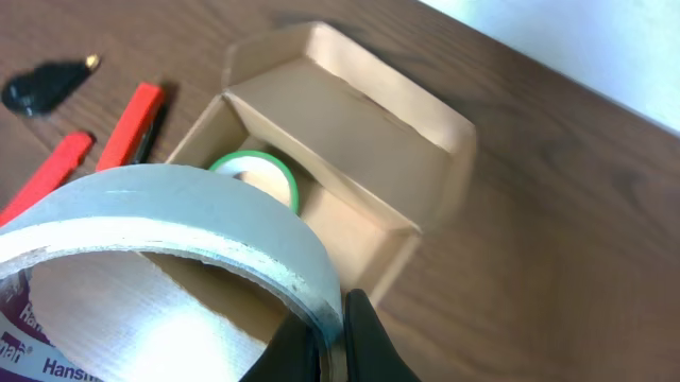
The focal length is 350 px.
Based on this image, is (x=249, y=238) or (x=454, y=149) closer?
(x=249, y=238)

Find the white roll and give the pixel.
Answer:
(160, 224)

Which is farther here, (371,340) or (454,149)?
(454,149)

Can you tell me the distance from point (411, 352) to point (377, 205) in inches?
6.75

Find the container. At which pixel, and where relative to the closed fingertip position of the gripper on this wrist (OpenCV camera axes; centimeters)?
(351, 127), offset (1.3, -9.2, 22.3)

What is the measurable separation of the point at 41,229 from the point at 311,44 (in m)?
0.331

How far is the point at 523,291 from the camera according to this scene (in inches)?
14.14

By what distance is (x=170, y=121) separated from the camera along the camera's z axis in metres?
0.364

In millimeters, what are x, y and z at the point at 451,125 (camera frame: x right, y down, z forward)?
(116, -65, 349)

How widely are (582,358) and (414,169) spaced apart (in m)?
0.269

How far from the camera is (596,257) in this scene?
14.49 inches

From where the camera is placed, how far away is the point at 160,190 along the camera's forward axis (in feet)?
0.237

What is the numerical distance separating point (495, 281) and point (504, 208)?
0.078 metres

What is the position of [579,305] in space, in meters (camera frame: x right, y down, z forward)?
(0.256, 0.122, 0.360)

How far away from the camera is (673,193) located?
38.2cm

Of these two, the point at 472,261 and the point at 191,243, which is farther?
the point at 472,261

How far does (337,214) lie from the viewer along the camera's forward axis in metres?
0.359

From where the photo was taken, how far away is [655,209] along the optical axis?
37.9cm

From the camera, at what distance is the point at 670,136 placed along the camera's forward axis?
1.282 feet
